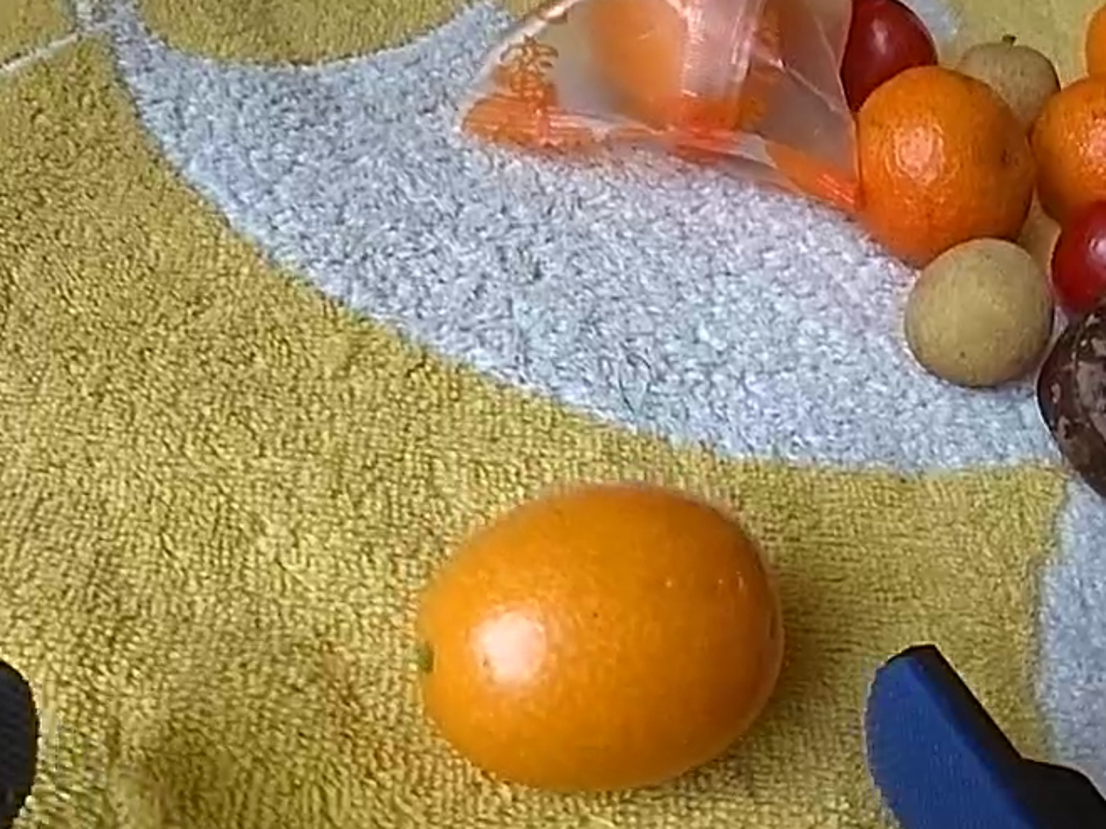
Query: Cropping away the half of the image with the tan fruit at (975, 307), which half would be kept, right or left?
Options: left | right
Result: left
Query: If this photo were mirrored horizontally, which would appear on the right, the large orange at (603, 640) or the tan fruit at (975, 307)?
Options: the large orange | the tan fruit
Result: the large orange
